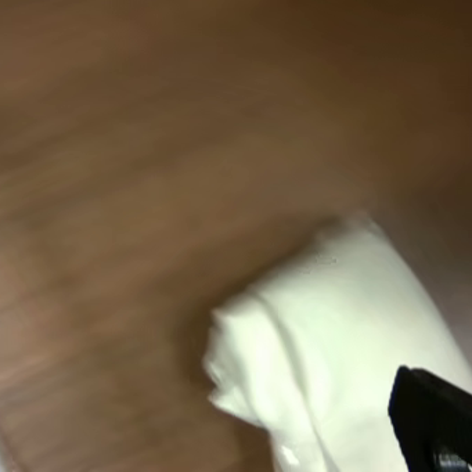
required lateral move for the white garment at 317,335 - Right
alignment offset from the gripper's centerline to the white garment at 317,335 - 89 millimetres to the right and 128 millimetres down
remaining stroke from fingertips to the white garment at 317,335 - 176 millimetres
